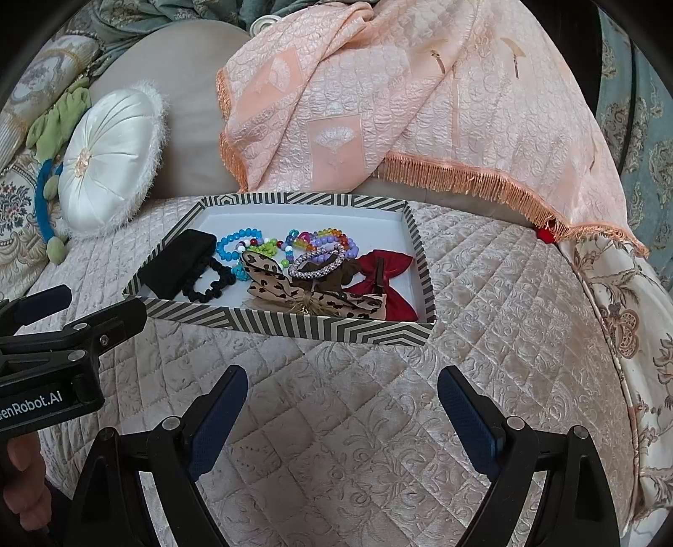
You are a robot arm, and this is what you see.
In the comparison between the surface at <466, 100> and the surface at <374, 476>, the closer to the camera is the surface at <374, 476>.
Looking at the surface at <465, 204> and the surface at <370, 101>, the camera sits closer to the surface at <370, 101>.
The real-world distance between the surface at <374, 476> and the surface at <430, 433> is approximately 5.4 cm.
Relative to the camera, the surface at <164, 200> sits at a depth of 49.7 cm.
From the lens, the surface at <430, 433> is about 17.1 cm away.
In this image, the depth of the surface at <295, 476> is roughly 14.7 cm.
The surface at <466, 100> lies at a distance from the surface at <164, 200> of about 67.2 cm.
The Euclidean distance from the surface at <295, 476> to the surface at <465, 204> measures 48.7 cm.
